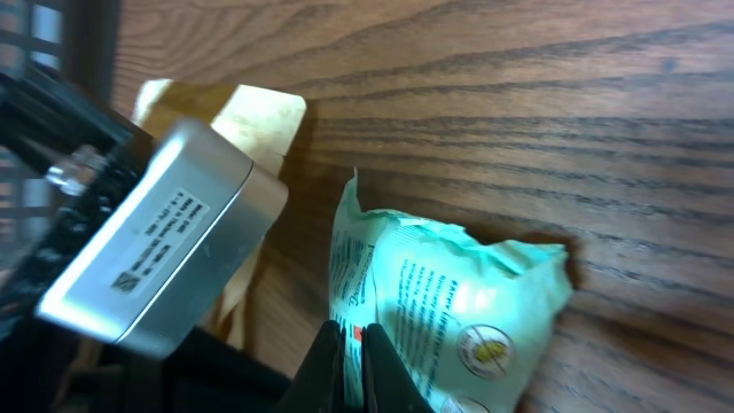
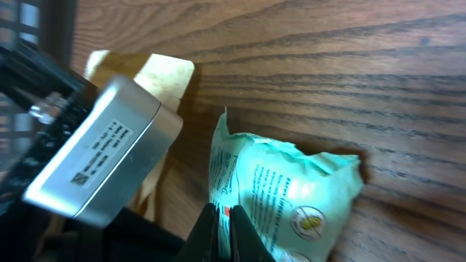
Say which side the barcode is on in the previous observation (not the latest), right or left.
left

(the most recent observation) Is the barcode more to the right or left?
left

